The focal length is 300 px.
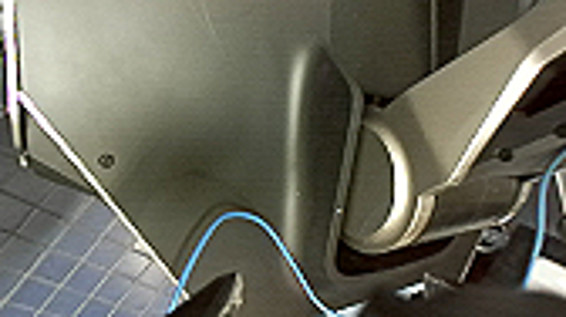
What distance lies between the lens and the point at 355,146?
0.840ft

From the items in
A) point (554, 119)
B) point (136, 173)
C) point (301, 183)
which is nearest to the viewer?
point (554, 119)

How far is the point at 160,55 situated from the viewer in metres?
0.216

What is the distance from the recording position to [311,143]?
26.7 cm

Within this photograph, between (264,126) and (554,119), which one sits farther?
(264,126)

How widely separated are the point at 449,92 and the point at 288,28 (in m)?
0.140

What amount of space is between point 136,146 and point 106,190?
0.119 ft

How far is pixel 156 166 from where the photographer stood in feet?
0.732

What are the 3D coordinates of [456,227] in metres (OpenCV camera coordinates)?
(0.153, 0.053, 0.258)

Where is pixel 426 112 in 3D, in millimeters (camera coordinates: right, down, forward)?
(105, -38, 213)

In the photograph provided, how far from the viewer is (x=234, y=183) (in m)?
0.255

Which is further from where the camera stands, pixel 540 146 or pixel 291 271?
pixel 291 271

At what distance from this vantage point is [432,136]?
0.209 metres

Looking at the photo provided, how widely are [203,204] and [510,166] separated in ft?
0.724

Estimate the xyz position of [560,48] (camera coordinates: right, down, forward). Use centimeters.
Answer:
(15.8, -6.6, 16.8)

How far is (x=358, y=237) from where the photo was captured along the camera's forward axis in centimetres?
26.2

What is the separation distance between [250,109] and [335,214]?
0.116m

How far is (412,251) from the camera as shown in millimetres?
364

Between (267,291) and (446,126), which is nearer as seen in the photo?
(446,126)

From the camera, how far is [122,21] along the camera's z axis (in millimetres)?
203

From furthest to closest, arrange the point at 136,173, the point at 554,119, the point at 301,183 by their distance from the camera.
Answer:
the point at 301,183 > the point at 136,173 > the point at 554,119

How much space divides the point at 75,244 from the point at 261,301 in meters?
0.399

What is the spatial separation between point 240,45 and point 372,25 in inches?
7.23
